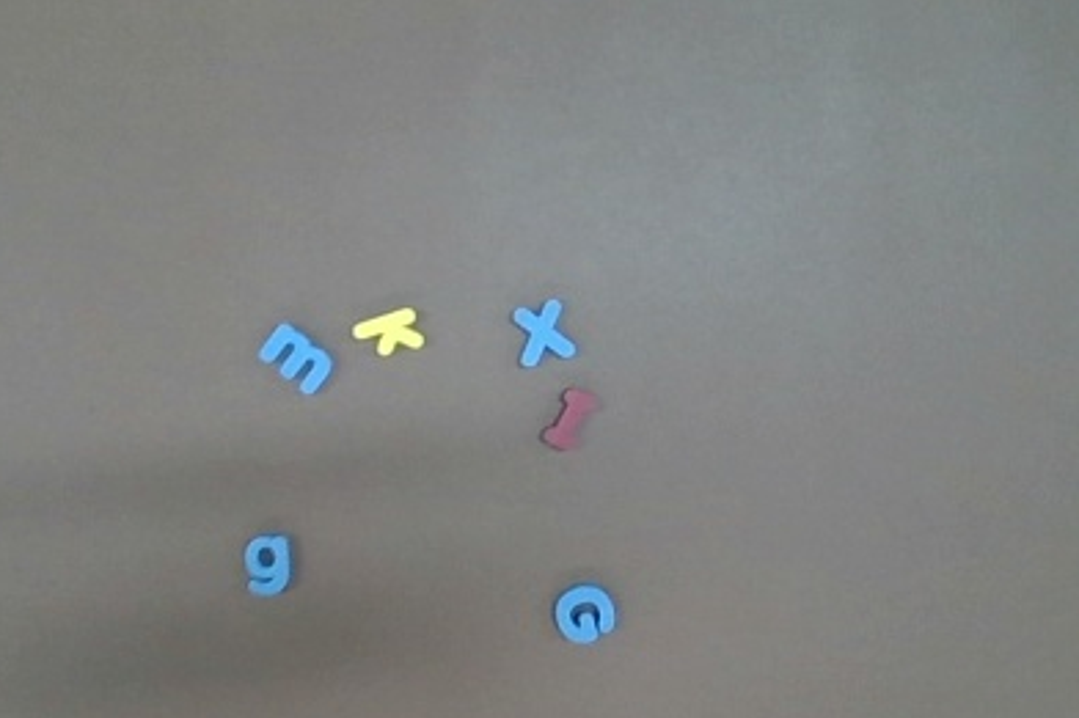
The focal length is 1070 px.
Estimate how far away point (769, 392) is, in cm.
56.6
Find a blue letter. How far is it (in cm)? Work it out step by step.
Position in the image: (290, 345)
Edges: (268, 336), (327, 382)
Size in pixels = sqrt((327 - 268)**2 + (382 - 336)**2) = 75 px
Real size ~ 4.0 cm
Distance = focal length * real size / size in pixels = 1070 * 4.0 / 75 = 57.1 cm
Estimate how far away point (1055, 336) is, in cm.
55.3
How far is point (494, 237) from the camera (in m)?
0.561
